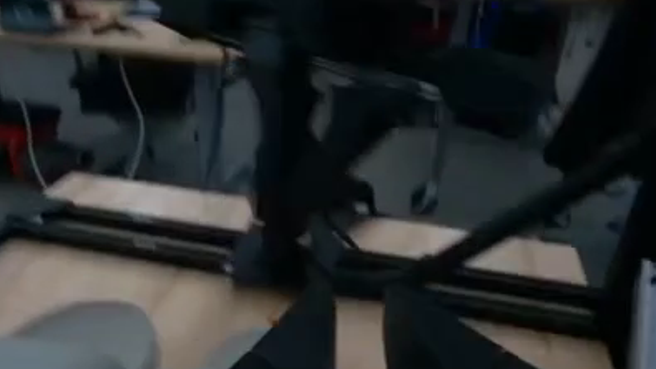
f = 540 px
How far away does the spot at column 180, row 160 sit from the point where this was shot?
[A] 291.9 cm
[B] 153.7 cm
A
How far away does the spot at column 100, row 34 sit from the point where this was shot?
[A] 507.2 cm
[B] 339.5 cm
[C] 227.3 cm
C
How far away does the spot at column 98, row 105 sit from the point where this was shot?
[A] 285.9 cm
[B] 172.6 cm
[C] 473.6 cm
A
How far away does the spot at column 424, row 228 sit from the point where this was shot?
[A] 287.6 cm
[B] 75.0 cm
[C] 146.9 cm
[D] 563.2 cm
B
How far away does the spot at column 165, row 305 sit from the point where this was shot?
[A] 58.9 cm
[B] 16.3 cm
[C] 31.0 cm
A
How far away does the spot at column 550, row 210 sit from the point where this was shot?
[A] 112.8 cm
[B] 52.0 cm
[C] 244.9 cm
B
